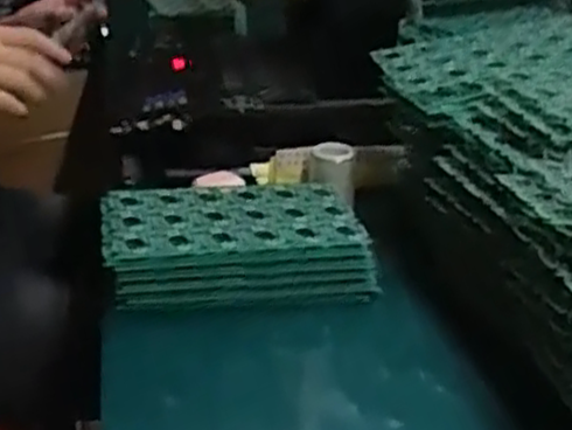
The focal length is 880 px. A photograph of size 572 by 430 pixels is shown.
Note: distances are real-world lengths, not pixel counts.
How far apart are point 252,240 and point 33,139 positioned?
1017 millimetres

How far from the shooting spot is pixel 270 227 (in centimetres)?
71.8

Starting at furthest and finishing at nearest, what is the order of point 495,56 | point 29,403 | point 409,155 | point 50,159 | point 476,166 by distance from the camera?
1. point 50,159
2. point 29,403
3. point 409,155
4. point 495,56
5. point 476,166

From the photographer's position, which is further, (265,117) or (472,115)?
(265,117)

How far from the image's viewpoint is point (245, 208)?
75.1 centimetres

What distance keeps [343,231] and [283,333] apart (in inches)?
4.12

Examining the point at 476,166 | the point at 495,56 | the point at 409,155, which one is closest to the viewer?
the point at 476,166

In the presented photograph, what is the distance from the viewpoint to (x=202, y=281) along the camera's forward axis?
68.9cm

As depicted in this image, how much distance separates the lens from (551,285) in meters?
0.540

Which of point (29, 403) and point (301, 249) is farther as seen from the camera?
point (29, 403)

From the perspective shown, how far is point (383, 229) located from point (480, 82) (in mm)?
185

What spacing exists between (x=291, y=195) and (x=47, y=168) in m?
0.992

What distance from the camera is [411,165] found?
0.878 m

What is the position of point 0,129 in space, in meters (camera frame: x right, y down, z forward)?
(-0.498, -0.150, 1.526)

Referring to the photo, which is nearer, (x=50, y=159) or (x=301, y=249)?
(x=301, y=249)

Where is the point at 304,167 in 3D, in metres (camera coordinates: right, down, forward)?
(0.018, -0.046, 0.866)

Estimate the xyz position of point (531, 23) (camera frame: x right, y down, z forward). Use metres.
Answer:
(0.231, -0.179, 0.829)

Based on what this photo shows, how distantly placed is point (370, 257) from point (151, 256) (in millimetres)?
178

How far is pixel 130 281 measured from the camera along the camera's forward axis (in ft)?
2.211

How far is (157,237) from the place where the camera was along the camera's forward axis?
0.691 meters

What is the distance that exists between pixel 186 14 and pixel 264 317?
707mm

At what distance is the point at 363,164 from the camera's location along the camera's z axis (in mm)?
884

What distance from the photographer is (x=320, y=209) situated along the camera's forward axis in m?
0.759
